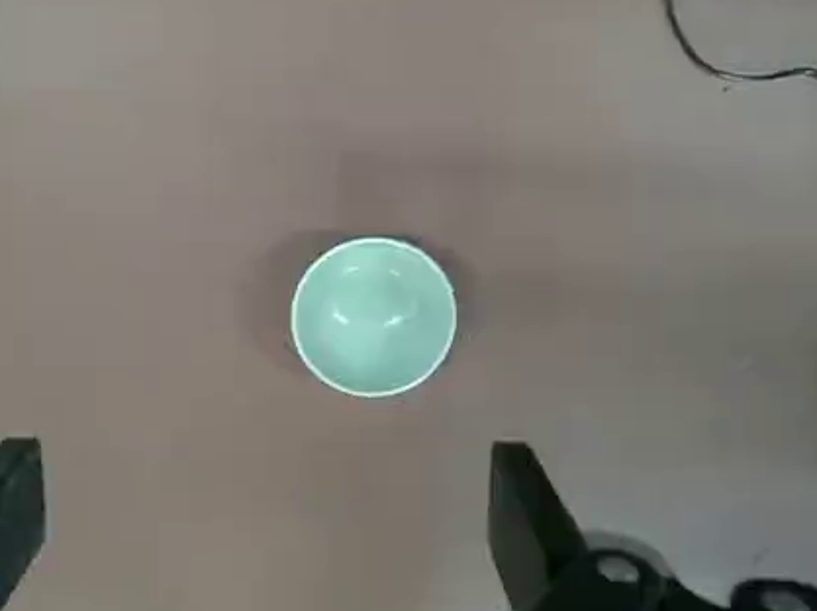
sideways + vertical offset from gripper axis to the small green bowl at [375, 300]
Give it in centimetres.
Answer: 5.1 centimetres to the right, 7.5 centimetres down
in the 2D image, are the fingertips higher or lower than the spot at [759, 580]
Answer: higher
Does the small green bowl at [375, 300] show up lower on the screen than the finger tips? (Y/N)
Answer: N
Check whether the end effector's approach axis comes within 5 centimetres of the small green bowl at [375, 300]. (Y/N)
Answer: N
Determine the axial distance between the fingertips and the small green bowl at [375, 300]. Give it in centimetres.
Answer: 43.0 centimetres
